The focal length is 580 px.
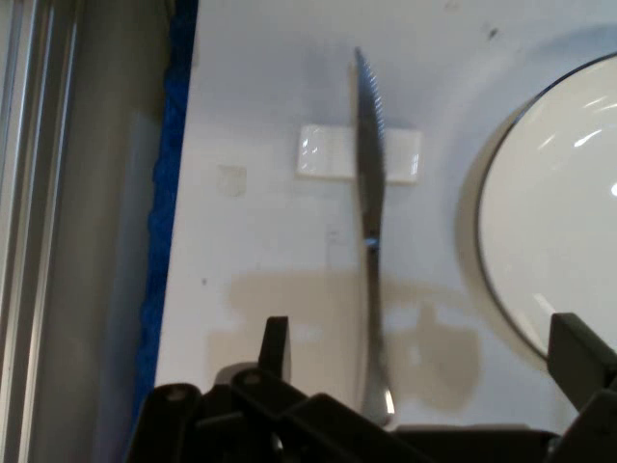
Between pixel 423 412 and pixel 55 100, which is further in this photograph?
pixel 55 100

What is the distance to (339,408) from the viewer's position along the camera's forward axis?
0.110 metres

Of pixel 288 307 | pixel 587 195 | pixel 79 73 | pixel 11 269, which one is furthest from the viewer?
pixel 79 73

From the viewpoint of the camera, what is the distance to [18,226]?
0.422 metres

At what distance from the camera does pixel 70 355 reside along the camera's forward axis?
64.0 cm

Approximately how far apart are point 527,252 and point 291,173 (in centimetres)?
14.9

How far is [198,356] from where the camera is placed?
38.6cm

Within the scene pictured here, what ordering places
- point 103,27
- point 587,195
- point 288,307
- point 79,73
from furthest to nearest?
point 103,27
point 79,73
point 288,307
point 587,195

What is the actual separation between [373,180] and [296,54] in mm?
100

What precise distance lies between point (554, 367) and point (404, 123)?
217 mm

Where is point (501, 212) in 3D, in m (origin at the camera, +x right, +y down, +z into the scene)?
(0.108, -0.010, 0.329)

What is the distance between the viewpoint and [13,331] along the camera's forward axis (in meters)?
0.426

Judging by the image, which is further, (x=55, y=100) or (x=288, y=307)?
(x=55, y=100)

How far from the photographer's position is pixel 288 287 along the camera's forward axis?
0.372m

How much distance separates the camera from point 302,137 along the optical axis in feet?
1.168

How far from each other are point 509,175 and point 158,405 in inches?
10.32

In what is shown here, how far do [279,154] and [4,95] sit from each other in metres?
0.201

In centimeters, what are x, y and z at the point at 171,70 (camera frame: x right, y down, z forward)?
(-14.6, -17.0, 62.1)

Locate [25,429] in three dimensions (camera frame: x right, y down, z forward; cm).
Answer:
(-21.7, 15.3, 45.1)

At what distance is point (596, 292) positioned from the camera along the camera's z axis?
1.077ft

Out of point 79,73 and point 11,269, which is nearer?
point 11,269

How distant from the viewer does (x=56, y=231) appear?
1.487 ft

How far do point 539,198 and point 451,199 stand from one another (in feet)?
0.158
